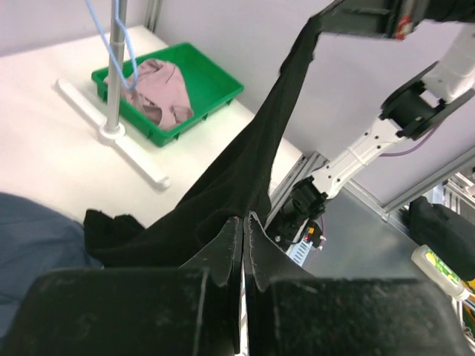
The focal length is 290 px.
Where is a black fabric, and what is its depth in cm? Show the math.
Position in the image: (438, 228)
Opposite edges: (434, 251), (461, 216)
Size in pixels = √((461 − 434)² + (251 − 216)²) = 44 px
Actual size ≈ 13.6 cm
Depth = focal length × actual size / size in pixels = 290 × 13.6 / 44 = 89.6 cm
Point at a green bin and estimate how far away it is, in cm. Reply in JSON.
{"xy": [211, 88], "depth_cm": 93.9}
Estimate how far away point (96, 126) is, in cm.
66.3
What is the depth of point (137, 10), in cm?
94.4
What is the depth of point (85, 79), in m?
0.746
